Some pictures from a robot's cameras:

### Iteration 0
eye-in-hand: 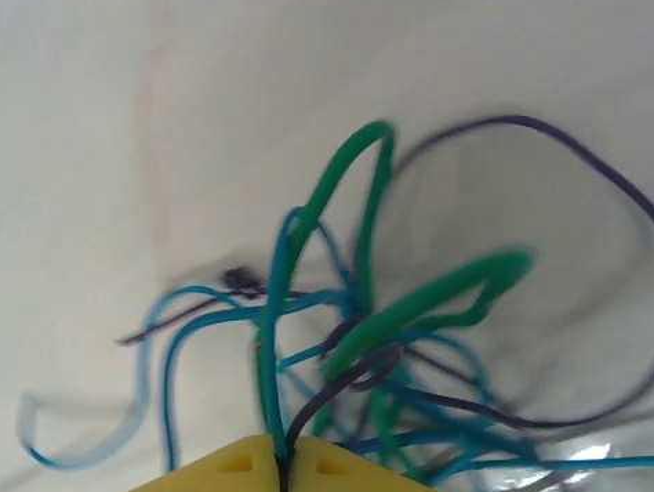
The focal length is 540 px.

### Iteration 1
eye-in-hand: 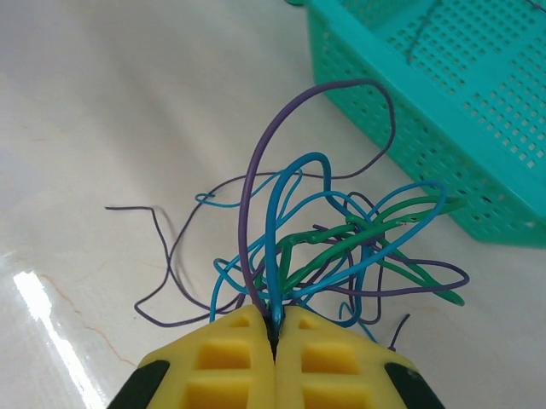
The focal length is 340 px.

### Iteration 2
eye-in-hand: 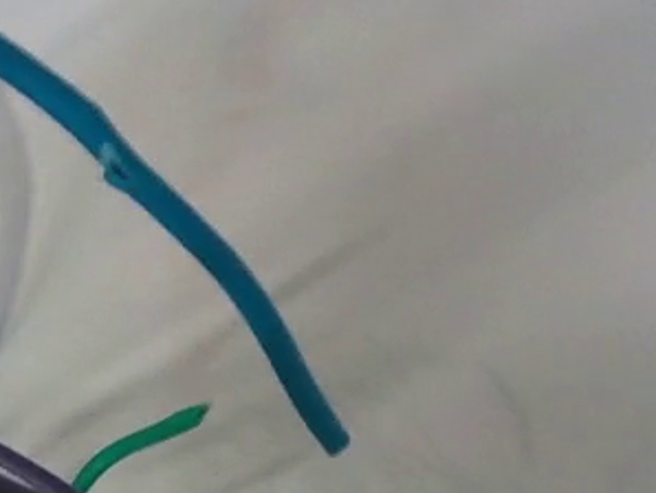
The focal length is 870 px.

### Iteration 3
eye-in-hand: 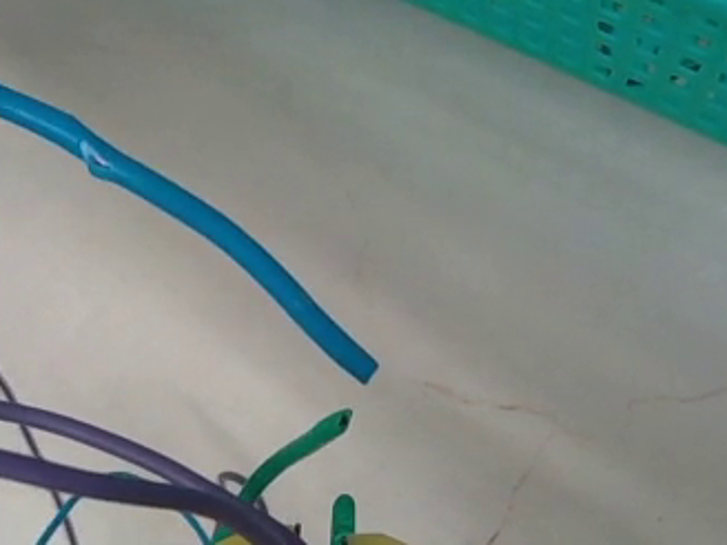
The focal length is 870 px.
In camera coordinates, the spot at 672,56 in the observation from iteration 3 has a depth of 21.4 cm.
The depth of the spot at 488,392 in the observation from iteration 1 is 21.7 cm.
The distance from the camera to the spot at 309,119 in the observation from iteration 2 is 16.9 cm.
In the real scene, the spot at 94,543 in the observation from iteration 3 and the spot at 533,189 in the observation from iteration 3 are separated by 15.9 cm, point to point.
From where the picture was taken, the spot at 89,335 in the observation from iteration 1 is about 21.3 cm away.
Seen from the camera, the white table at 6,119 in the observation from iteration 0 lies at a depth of 15.7 cm.
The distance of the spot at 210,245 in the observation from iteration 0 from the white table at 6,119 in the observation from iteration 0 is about 7.8 cm.
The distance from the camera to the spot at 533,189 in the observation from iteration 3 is 25.8 cm.
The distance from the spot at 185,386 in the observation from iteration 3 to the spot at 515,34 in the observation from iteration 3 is 13.9 cm.
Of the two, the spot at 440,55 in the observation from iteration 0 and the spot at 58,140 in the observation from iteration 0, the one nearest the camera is the spot at 440,55 in the observation from iteration 0.
